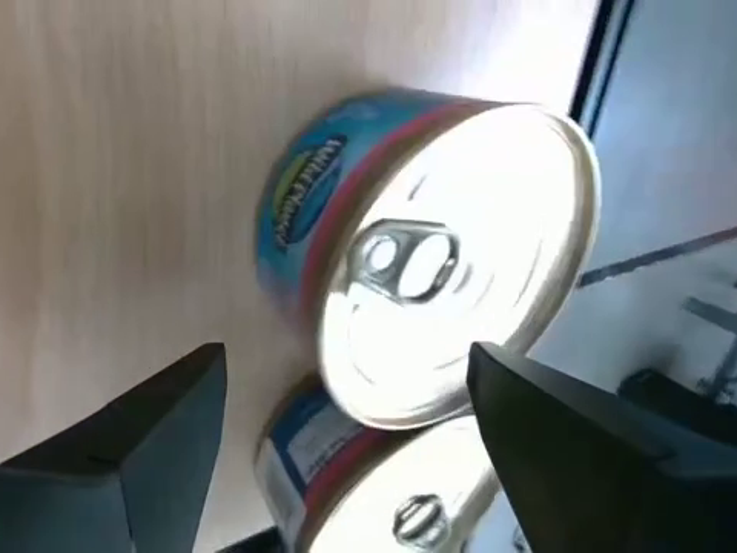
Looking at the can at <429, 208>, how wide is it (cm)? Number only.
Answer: 7.6
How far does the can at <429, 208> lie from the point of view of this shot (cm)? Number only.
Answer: 11.4
